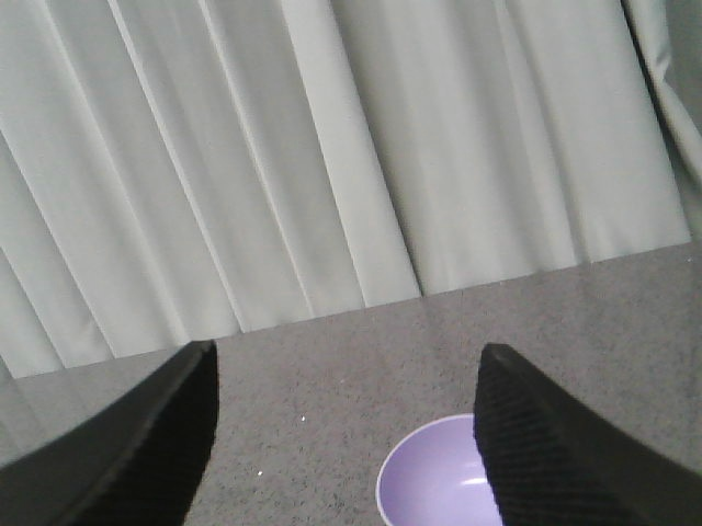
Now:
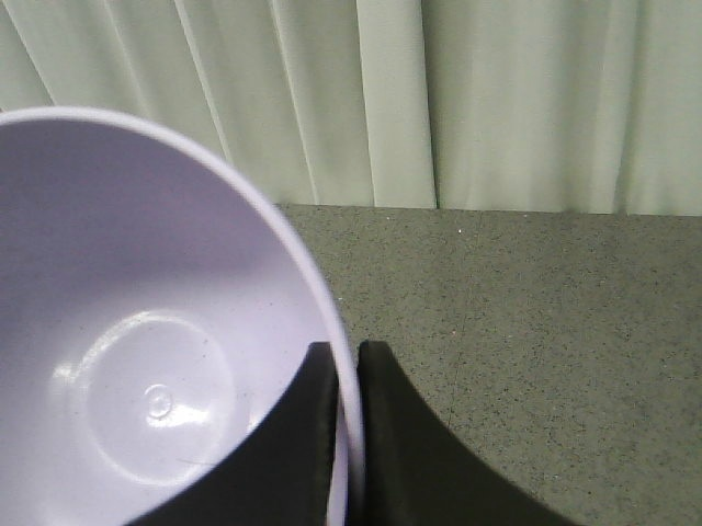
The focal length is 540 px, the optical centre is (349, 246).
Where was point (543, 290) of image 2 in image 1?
[529, 331]
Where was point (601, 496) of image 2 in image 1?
hidden
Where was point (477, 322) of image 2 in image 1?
[475, 368]
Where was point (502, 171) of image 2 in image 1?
[471, 248]
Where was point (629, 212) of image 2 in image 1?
[592, 260]
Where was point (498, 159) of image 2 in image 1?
[464, 238]
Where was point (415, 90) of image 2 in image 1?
[377, 191]
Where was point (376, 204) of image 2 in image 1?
[367, 305]
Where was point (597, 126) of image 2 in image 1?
[537, 190]
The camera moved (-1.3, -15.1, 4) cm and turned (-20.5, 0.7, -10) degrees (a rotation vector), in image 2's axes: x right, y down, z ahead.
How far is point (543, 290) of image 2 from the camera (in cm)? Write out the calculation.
Same point in image 1: (529, 331)
Lens distortion: small
Corrected for the turn = (529, 331) rotated by (20.5, -0.7, 10) degrees = (521, 166)
Shift in y = 166 - 290 = -124 px
Pixels from centre = 166 - 246 = -80 px
Depth = (focal length * move down - pixels from centre * move ahead) / shift = (540 * (-15.1) - (-80) * 4) / (-124) = (-8154 - (-320)) / (-124) = -7834 / (-124) = 63.2 cm
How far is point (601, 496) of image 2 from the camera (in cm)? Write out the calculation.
Same point in image 1: hidden, so can't triangulate
Depth ≈ 44.0 cm
